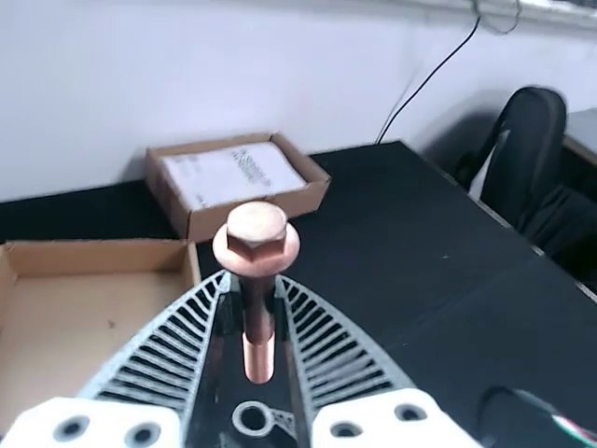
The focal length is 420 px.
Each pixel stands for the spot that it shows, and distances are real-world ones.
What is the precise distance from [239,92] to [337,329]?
47.4cm

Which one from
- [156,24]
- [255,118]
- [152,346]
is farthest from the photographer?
[255,118]

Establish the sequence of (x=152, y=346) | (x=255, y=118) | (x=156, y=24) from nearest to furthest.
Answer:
(x=152, y=346)
(x=156, y=24)
(x=255, y=118)

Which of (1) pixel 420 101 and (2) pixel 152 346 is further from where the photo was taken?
(1) pixel 420 101

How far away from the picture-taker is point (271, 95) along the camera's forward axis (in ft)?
1.869

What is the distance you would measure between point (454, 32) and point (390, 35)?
0.513 feet

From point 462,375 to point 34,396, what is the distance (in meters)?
0.389

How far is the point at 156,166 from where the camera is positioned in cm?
47.6

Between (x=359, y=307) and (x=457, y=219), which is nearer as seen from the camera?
(x=359, y=307)

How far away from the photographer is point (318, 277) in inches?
18.75

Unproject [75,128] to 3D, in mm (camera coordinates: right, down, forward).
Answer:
(-215, -89, 427)

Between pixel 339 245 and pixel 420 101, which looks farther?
pixel 420 101

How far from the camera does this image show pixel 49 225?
418 mm

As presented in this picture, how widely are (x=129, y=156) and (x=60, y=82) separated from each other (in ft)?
0.382

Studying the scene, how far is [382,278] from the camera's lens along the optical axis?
0.512 m

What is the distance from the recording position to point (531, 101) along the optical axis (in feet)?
2.911

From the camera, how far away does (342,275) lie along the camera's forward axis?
0.492 metres

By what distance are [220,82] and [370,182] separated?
287 mm

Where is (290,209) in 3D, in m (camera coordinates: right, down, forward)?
(0.001, -0.009, 0.529)

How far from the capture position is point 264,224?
10.6 cm

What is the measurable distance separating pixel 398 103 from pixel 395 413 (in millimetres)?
737

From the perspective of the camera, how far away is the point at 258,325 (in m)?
0.132

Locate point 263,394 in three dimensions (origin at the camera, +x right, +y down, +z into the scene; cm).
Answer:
(-2.2, 14.8, 35.4)
